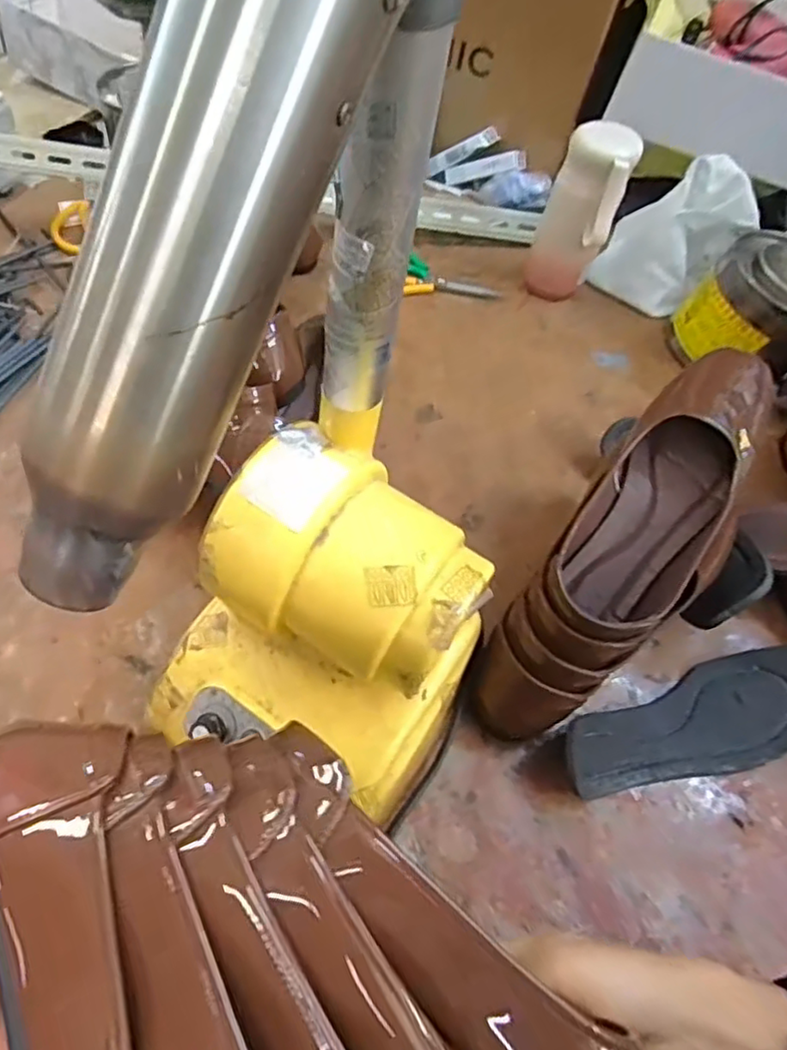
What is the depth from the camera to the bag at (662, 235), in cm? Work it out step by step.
Opposite edges: (612, 297), (743, 170)
Actual size across the view ≈ 21.2 cm
Size in the image = √((743 - 612)² + (297 - 170)²) = 182 px
Focal length ≈ 640 px
Depth = focal length × actual size / size in the image = 640 × 21.2 / 182 = 74.5 cm
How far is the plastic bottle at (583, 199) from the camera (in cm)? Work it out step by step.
Opposite edges: (616, 122), (544, 299)
Actual size across the view ≈ 21.3 cm
Size in the image = √((616 - 544)² + (299 - 122)²) = 191 px
Depth = focal length × actual size / size in the image = 640 × 21.3 / 191 = 71.4 cm
